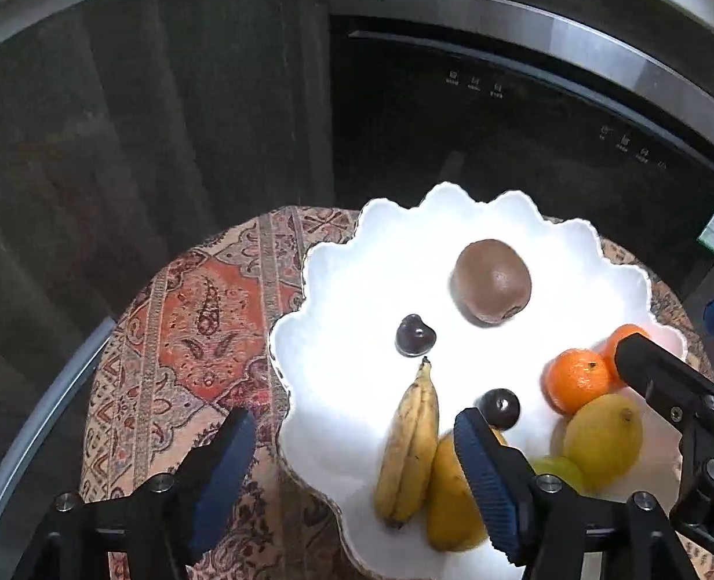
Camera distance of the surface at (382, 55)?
I'd say 15.2 in.
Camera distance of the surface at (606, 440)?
I'd say 5.8 in.
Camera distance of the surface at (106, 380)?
I'd say 9.0 in.
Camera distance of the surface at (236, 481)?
I'd say 3.3 in.
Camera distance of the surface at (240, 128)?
I'd say 16.0 in.
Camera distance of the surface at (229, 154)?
I'd say 16.1 in.
